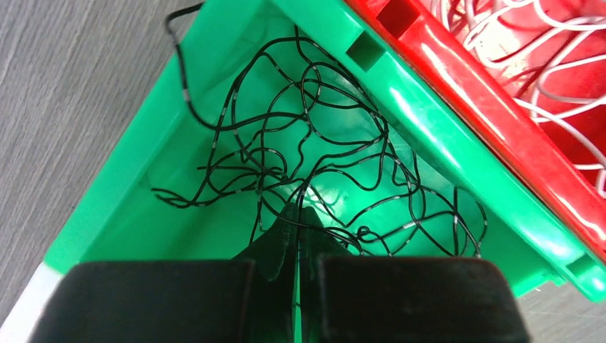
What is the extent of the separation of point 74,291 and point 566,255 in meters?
0.115

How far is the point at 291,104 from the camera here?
0.496ft

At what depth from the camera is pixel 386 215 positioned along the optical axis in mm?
173

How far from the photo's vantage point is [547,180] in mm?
79

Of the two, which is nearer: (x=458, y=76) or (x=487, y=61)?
(x=458, y=76)

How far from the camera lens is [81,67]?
15.3 centimetres

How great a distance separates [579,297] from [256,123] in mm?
225

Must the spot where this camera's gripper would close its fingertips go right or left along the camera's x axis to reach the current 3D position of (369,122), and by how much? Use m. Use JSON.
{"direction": "right", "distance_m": 0.036}

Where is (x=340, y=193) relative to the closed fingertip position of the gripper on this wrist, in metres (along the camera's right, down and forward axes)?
(0.023, -0.007, 0.020)

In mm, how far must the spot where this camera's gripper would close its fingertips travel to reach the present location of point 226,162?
48

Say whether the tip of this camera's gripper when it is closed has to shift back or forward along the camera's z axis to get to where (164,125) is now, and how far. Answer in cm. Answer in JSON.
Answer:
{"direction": "back", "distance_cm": 6.8}

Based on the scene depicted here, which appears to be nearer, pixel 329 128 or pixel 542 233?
pixel 542 233

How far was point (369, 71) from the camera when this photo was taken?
0.237 ft

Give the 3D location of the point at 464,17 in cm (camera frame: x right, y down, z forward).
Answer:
(6.6, -6.4, 12.6)

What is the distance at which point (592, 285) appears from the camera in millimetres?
92

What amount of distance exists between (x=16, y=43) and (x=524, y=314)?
0.329 m

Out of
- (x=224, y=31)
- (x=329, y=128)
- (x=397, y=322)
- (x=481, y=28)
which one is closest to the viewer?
(x=397, y=322)

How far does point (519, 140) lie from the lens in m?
0.076

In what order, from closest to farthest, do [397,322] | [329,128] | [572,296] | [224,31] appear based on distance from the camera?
[397,322] → [224,31] → [329,128] → [572,296]

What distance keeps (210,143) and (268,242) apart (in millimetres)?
81

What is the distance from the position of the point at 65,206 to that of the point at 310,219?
163 mm

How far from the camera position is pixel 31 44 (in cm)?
15.1

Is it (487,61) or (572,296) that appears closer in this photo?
(487,61)

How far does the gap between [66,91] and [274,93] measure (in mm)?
109

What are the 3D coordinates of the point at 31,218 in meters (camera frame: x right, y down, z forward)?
(-0.172, 0.028, 0.193)

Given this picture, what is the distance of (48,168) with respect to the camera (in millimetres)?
178

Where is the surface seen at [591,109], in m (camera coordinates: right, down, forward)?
(0.132, -0.029, 0.140)
